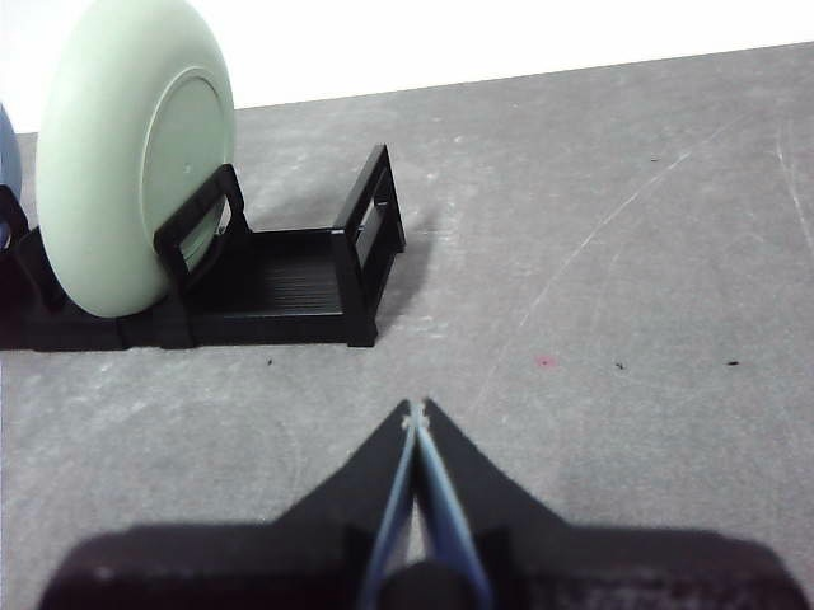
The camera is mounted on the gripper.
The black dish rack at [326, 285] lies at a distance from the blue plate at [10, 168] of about 282 millimetres.
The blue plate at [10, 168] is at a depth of 454 millimetres.
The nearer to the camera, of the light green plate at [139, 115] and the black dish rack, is the light green plate.
